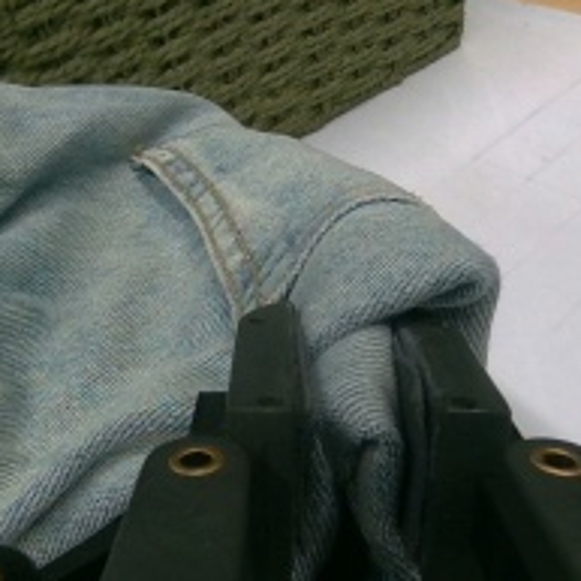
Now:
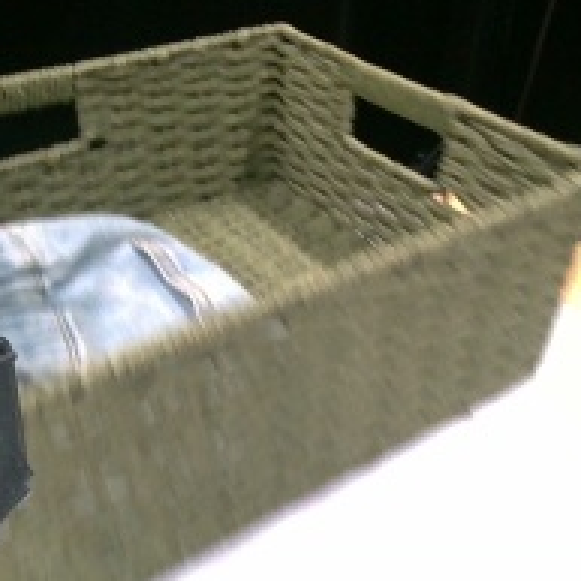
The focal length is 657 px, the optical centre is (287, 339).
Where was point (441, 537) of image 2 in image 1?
[381, 157]
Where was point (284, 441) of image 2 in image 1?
[228, 83]
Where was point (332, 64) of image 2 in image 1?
out of view
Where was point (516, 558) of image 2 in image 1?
[445, 157]
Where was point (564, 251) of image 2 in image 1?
out of view
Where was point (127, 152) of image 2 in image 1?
out of view
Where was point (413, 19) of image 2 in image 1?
out of view
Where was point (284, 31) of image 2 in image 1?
out of view
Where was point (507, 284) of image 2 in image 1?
out of view
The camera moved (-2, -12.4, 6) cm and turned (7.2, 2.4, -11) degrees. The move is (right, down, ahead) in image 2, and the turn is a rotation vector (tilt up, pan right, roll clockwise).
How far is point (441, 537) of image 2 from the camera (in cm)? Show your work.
Match in image 1: (381, 157)
Lens distortion: small
With the camera's turn undone = (381, 157) rotated by (-7.2, -2.4, 11) degrees = (375, 261)
Shift in y = 261 − 537 = -276 px
Pixels from centre = 261 − 339 = -78 px
Depth = (focal length × move down − pixels from centre × move ahead) ÷ shift = (657 × (-12.4) − (-78) × 6) ÷ (-276) = (-8146.8 − (-468)) ÷ (-276) = -7678.8 ÷ (-276) = 27.8 cm
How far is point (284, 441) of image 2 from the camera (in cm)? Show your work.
Match in image 1: (228, 83)
Lens distortion: small
With the camera's turn undone = (228, 83) rotated by (-7.2, -2.4, 11) degrees = (244, 164)
Shift in y = 164 − 441 = -277 px
Pixels from centre = 164 − 339 = -175 px
Depth = (focal length × move down − pixels from centre × move ahead) ÷ shift = (657 × (-12.4) − (-175) × 6) ÷ (-277) = (-8146.8 − (-1050)) ÷ (-277) = -7096.8 ÷ (-277) = 25.6 cm
